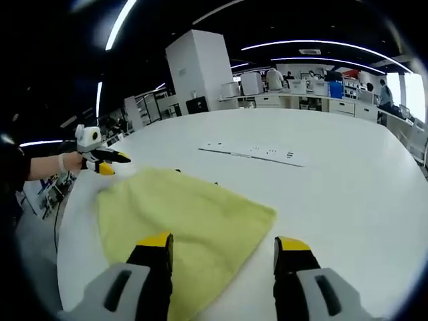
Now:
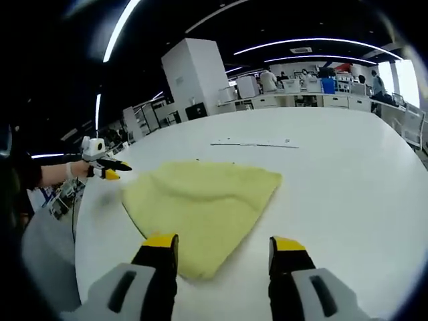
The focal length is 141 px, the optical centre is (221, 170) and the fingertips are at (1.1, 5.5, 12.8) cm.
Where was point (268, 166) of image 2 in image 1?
[261, 187]
